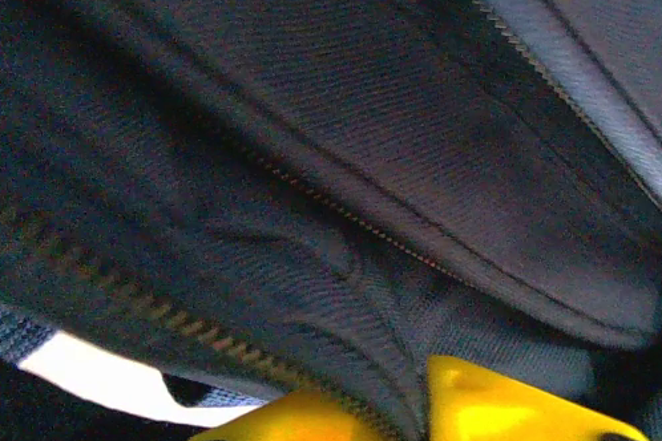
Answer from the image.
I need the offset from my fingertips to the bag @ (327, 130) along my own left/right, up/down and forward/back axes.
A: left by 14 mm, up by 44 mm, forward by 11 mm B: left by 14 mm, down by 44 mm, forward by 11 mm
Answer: A
